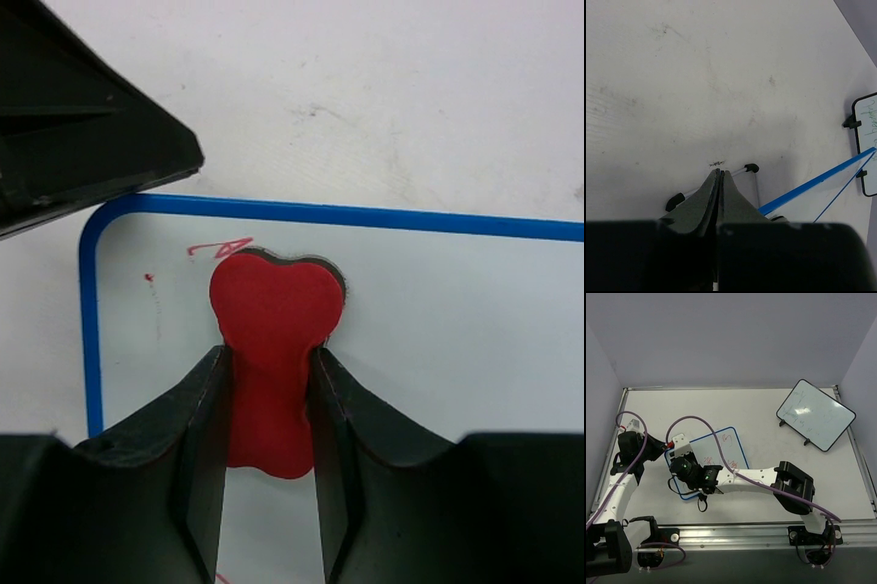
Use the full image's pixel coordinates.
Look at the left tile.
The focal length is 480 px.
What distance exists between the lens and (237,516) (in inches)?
6.85

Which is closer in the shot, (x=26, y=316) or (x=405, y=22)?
(x=26, y=316)

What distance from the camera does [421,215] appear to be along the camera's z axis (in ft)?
0.491

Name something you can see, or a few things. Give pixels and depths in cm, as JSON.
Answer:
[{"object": "whiteboard", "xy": [469, 328], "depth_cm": 15.4}]

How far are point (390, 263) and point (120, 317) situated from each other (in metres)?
0.087

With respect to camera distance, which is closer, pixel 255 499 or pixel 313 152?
pixel 255 499

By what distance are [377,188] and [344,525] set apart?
0.279m

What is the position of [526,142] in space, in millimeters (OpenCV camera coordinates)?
(164, -105, 340)

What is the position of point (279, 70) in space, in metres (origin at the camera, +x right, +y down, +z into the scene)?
(-0.010, -0.163, 0.350)

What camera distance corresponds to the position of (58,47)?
0.416 ft

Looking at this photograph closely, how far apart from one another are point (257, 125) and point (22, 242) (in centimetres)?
17.4

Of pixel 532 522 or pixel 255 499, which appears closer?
pixel 532 522

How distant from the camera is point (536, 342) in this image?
156mm

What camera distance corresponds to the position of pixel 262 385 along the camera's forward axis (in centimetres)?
14.1

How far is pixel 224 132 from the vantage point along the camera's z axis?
0.330m

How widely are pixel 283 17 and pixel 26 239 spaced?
0.825ft

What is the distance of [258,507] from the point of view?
17.3 centimetres

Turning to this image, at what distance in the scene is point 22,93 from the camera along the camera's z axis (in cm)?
11.6
